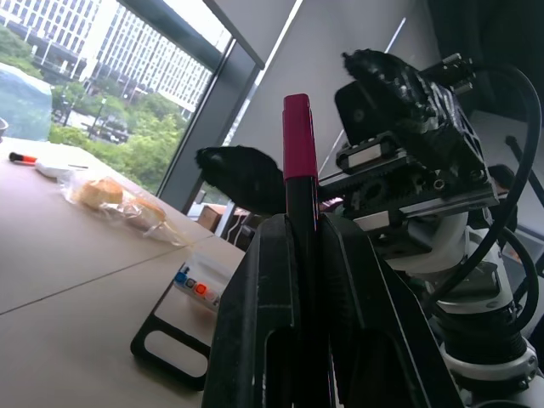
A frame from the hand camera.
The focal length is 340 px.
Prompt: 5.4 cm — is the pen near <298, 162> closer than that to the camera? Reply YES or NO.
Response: NO.

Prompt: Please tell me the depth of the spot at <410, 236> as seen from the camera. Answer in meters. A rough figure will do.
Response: The spot at <410, 236> sits about 0.15 m away.

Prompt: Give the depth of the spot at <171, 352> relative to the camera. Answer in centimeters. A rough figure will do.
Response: Roughly 30 cm from the viewpoint.

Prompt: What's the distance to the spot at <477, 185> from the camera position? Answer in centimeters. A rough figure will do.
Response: Depth: 14 cm.

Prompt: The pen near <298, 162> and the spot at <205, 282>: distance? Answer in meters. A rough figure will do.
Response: Looks like 0.23 m.

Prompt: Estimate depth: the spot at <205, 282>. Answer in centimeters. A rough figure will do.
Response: Maybe 31 cm.

